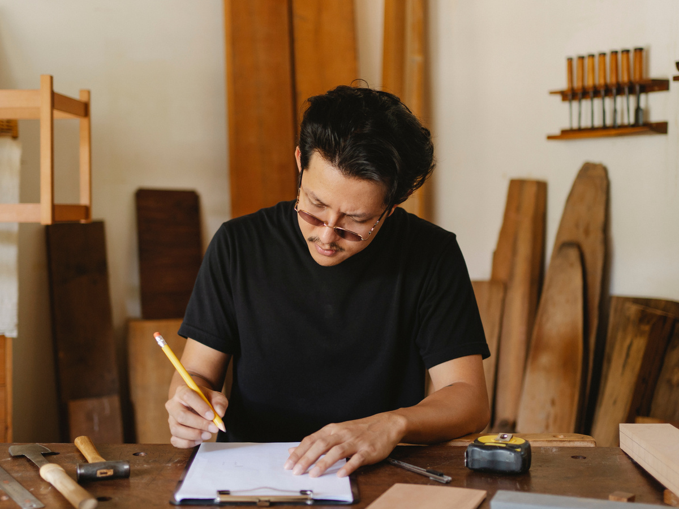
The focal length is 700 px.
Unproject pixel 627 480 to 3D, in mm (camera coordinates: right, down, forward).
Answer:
(508, 398, 1223)

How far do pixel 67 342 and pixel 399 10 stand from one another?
2.43 meters

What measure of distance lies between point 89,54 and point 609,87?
2419 mm

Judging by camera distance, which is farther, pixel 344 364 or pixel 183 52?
pixel 183 52

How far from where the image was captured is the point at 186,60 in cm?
358

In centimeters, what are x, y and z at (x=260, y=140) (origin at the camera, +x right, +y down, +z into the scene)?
(-41, -58, 357)

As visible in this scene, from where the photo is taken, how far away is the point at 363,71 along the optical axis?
13.1 ft

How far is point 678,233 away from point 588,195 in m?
0.43

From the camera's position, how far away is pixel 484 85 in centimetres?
370

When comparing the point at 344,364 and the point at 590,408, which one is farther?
the point at 590,408

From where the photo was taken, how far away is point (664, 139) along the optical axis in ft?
9.83

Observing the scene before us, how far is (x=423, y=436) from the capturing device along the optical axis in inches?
57.1

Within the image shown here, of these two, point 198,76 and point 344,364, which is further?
point 198,76

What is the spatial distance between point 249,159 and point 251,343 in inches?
76.7

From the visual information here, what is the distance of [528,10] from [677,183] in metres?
1.18

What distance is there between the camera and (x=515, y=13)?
3560mm

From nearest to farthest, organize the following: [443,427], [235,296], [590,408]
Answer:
[443,427], [235,296], [590,408]

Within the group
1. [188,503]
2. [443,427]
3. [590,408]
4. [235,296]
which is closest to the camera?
[188,503]

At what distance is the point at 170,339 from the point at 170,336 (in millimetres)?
19

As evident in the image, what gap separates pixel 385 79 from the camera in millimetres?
3846

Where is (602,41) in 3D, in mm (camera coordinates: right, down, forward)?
(1215, -985, 3202)

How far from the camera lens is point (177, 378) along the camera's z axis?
177 cm

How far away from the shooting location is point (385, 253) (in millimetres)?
1821
